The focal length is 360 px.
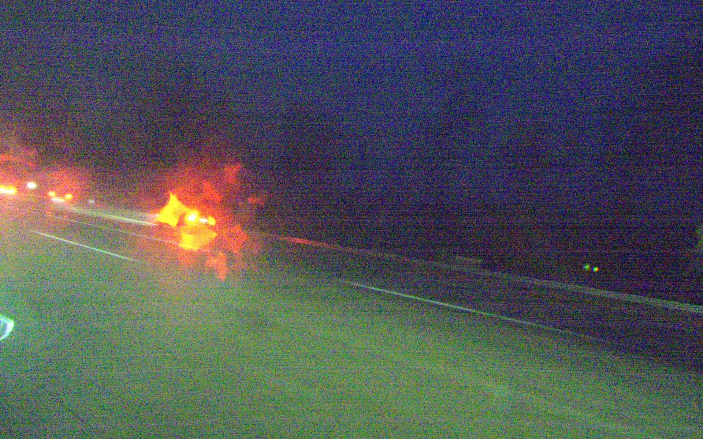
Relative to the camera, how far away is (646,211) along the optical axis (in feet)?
79.1

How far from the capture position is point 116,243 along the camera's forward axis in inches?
476

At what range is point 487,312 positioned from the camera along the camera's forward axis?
848cm

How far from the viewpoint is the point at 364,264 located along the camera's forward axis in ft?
80.0

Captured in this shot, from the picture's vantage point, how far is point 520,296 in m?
15.4

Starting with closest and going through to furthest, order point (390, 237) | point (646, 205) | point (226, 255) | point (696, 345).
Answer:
point (696, 345)
point (226, 255)
point (646, 205)
point (390, 237)

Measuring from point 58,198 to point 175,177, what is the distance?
38.3 feet

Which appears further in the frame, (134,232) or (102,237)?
(134,232)

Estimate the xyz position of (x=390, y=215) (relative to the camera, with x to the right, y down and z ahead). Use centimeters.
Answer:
(593, -212, 5695)

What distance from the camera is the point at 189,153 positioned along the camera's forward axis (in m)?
45.7

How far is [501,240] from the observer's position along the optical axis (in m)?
25.2

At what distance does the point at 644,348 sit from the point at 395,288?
17.5ft

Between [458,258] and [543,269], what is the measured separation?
250 inches

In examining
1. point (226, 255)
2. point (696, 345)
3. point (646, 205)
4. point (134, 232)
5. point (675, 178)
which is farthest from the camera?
point (675, 178)

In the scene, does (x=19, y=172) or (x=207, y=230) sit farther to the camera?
(x=19, y=172)

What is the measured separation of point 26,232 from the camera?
1197cm

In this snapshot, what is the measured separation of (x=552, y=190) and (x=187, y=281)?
166ft

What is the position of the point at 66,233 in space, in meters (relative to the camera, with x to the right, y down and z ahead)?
(-10.26, 0.15, 12.92)

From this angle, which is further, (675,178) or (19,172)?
(19,172)

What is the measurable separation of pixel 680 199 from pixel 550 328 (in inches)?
1116

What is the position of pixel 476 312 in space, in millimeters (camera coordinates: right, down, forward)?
(2934, 1890, 8550)

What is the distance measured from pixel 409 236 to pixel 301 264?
31.8 m

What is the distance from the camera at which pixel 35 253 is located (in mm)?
8195
